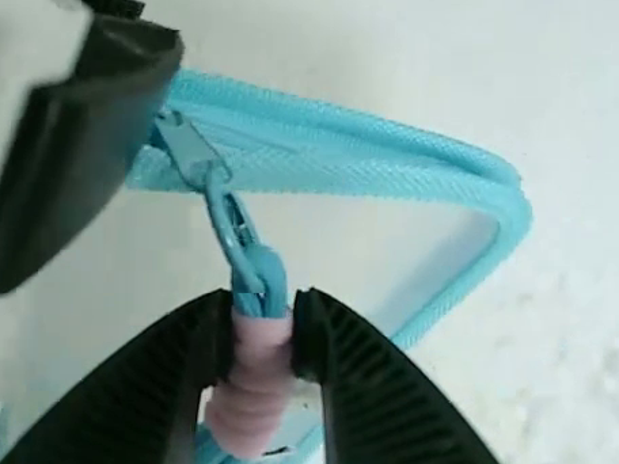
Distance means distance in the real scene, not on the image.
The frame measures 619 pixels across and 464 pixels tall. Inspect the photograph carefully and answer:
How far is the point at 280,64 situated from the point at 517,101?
124 millimetres

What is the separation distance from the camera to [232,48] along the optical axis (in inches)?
12.35

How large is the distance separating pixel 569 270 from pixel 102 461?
27.2cm

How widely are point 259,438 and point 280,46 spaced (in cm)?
22.4

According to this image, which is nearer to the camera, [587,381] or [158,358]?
[158,358]

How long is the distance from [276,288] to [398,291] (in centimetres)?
17.9

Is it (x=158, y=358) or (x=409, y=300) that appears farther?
(x=409, y=300)

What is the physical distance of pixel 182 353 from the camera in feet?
0.369

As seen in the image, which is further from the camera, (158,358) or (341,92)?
(341,92)

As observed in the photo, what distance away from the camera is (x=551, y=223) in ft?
1.019

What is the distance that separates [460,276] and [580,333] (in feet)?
0.209

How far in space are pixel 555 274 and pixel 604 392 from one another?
6.0cm

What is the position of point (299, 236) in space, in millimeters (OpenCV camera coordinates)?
(-5, 2, 302)

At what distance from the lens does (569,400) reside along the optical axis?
29.9 centimetres

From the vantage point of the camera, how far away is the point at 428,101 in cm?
31.6

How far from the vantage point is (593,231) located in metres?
0.311

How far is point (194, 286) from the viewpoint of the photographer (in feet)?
0.961

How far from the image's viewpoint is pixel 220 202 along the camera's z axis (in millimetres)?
130

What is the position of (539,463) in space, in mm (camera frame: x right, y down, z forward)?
(108, 109, 294)

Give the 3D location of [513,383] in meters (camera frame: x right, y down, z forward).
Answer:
(0.098, 0.073, 0.298)

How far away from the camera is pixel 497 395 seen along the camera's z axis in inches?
11.68
